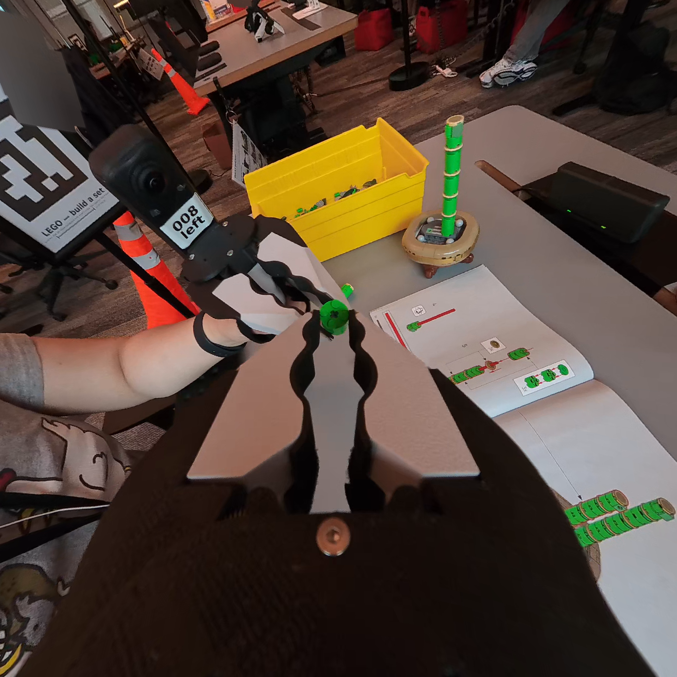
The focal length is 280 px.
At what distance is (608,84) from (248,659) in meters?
2.619

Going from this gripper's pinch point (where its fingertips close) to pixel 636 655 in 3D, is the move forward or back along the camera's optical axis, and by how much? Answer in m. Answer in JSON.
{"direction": "back", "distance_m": 0.112}

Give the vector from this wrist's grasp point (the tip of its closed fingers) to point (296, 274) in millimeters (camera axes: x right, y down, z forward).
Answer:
(-26, -30, 36)

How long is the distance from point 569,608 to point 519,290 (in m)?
0.396

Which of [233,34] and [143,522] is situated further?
[233,34]

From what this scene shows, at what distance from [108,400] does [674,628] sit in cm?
59.1

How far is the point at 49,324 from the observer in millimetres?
1972

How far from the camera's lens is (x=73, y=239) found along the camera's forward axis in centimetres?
64.9

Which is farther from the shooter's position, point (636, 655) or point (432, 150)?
point (432, 150)

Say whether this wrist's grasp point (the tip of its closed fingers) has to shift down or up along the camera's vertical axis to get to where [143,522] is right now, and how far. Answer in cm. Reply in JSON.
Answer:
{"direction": "down", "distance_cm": 4.9}

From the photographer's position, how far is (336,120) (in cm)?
261.9

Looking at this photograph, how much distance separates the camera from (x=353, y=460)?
307 millimetres

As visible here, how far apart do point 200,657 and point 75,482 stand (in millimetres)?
399

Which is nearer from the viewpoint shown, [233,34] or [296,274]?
[296,274]

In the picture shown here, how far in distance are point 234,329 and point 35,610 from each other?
0.283 meters

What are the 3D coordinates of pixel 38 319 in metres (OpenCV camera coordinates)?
(-2.148, -0.138, 2.037)

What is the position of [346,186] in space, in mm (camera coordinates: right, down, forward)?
(16, -319, 596)

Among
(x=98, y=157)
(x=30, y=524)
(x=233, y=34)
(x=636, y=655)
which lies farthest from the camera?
(x=233, y=34)

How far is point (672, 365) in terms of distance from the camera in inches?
10.97

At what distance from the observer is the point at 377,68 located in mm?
3085

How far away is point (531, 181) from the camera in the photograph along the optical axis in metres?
0.474

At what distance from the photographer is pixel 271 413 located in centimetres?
7.9

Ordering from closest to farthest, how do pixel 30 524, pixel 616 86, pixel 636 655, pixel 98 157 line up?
pixel 636 655
pixel 98 157
pixel 30 524
pixel 616 86

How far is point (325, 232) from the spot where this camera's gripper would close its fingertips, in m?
0.339

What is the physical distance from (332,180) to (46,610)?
27.28 inches

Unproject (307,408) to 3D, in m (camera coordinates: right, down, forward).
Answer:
(-0.009, 0.020, 0.081)

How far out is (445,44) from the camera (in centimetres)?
284.2
